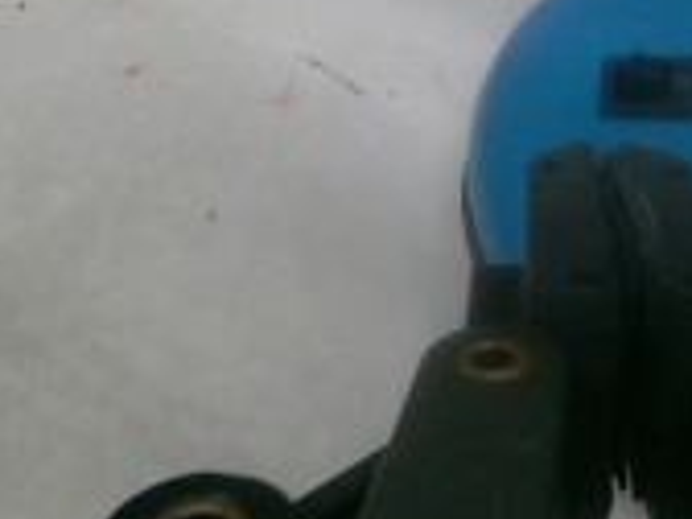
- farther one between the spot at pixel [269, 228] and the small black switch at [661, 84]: The spot at pixel [269, 228]
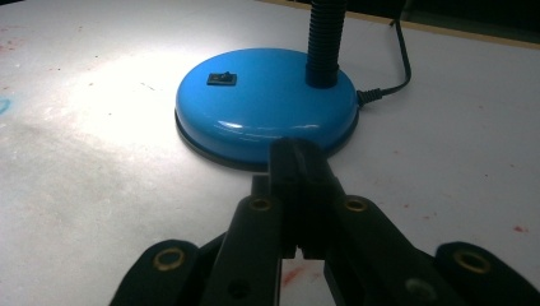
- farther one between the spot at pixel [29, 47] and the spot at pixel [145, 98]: The spot at pixel [29, 47]
